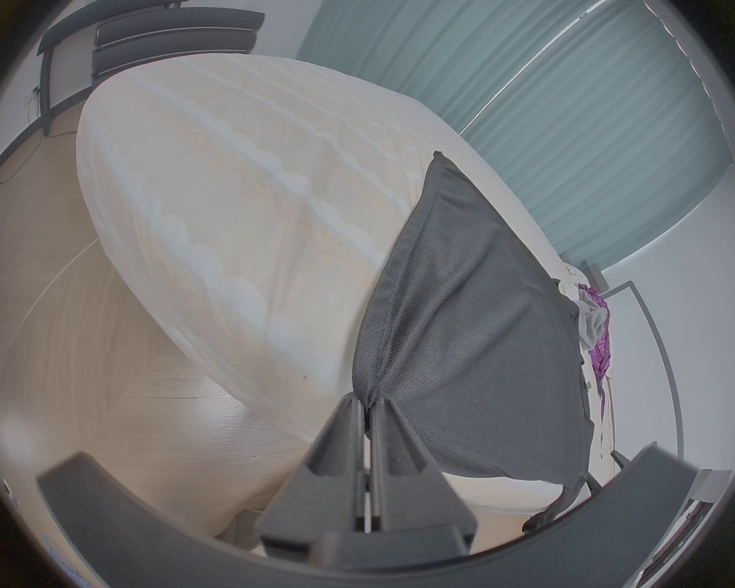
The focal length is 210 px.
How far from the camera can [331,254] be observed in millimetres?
118

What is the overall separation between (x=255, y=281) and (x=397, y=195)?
0.492ft

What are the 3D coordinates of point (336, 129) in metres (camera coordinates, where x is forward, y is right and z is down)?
(0.187, -0.034, -0.180)

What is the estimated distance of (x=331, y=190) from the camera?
13.8 centimetres

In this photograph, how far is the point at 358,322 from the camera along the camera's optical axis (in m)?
0.110

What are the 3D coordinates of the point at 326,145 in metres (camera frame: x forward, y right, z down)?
(0.161, -0.037, -0.136)

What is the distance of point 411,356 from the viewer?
0.112 m

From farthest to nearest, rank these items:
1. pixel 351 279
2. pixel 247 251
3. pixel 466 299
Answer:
pixel 466 299 → pixel 351 279 → pixel 247 251

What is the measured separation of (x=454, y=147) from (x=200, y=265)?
76.8 centimetres

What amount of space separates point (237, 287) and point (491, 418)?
189 millimetres

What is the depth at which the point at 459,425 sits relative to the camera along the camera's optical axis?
11.3cm

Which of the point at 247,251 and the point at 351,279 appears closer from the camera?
the point at 247,251

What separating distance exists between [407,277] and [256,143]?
14.7 centimetres

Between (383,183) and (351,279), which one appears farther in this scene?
(383,183)

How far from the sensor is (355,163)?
171 mm

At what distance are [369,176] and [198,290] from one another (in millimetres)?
163

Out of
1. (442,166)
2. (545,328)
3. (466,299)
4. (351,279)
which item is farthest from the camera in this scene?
(442,166)

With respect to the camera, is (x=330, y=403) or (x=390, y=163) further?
(x=390, y=163)

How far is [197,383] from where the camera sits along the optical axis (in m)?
0.345

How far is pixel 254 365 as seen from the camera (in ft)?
0.308

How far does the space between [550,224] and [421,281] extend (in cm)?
189.9

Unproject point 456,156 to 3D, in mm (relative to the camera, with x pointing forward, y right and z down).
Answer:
(462, 239, -368)

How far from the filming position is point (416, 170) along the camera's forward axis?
0.241 metres
